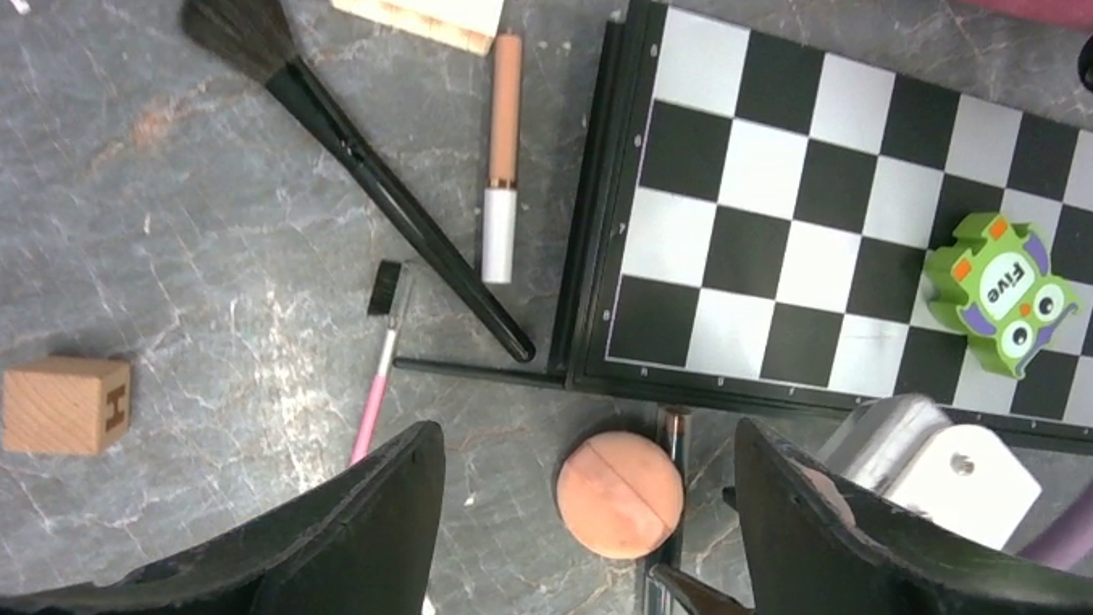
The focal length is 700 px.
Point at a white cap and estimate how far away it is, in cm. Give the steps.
Pixel: (501, 197)
Opposite edges: (497, 283), (500, 190)
Size in the image = sqrt((500 - 497)**2 + (283 - 190)**2) = 93 px
Physical size ~ 3.9 cm
Depth = focal length * physical size / size in the image = 700 * 3.9 / 93 = 29.4 cm
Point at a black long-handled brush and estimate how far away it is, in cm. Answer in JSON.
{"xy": [234, 23], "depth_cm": 25.4}
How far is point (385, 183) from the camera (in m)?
0.281
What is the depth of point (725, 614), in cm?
25.7
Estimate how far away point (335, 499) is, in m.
0.098
